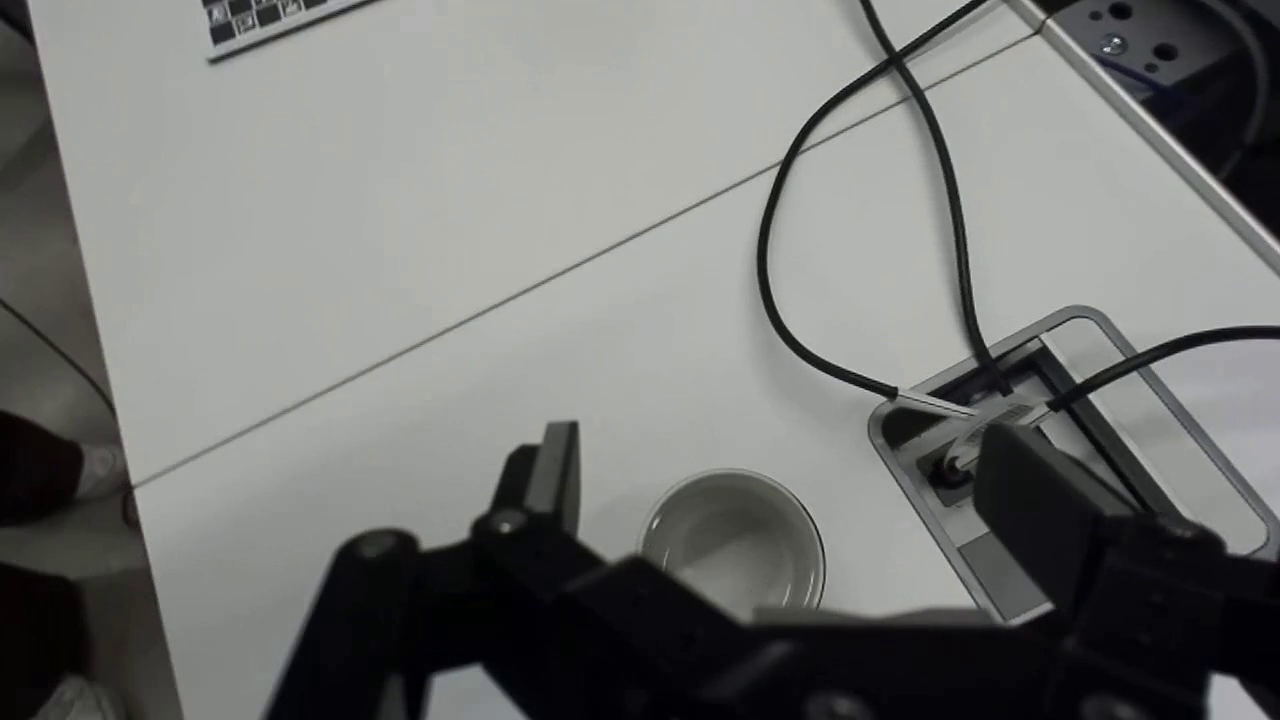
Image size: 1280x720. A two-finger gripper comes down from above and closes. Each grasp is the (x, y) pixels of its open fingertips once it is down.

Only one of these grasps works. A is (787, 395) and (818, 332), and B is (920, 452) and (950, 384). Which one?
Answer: A

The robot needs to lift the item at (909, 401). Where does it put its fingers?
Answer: [[764, 360], [805, 335]]

